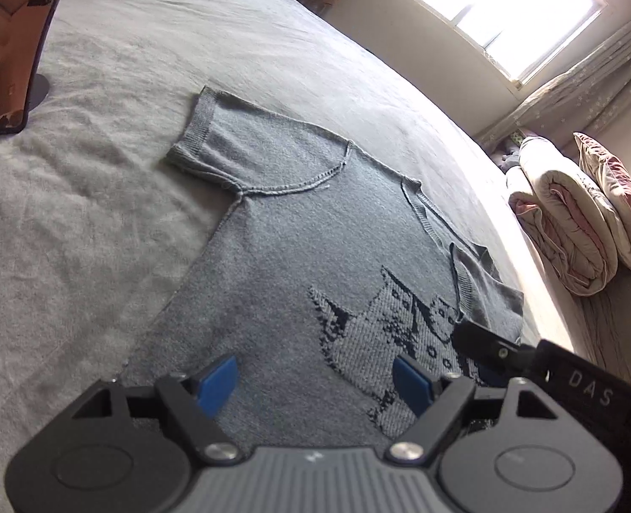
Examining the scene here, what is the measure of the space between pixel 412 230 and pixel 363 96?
0.419m

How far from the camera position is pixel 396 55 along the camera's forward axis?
79.22 inches

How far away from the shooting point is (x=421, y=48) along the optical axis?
6.295ft

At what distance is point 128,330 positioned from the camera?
0.448 feet

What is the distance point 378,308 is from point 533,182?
95.0cm

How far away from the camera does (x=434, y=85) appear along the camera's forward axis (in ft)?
6.688

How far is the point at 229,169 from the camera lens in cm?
24.1

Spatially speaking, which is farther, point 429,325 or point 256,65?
point 256,65

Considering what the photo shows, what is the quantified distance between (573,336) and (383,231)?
71.4 centimetres

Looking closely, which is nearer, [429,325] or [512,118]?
[429,325]

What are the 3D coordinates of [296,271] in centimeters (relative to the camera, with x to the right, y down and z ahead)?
(-1.3, 1.1, 21.8)

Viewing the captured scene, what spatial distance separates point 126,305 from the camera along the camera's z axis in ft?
0.468

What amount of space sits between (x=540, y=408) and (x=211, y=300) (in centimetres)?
16.5

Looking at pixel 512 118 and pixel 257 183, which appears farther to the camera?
pixel 512 118

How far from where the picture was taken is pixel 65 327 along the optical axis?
11.6cm

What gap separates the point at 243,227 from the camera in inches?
8.35

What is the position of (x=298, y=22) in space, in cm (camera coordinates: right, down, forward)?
(-5.4, -79.4, 85.6)

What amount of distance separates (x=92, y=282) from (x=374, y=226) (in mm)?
252

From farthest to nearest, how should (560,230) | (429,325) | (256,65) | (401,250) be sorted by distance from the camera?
(560,230), (256,65), (401,250), (429,325)

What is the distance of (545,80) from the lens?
161.0 centimetres

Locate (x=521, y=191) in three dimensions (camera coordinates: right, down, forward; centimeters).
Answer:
(69.0, -23.4, 89.3)

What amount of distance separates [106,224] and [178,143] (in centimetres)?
9.9

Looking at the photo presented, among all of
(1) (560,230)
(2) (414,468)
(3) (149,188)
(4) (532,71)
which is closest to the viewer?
(2) (414,468)
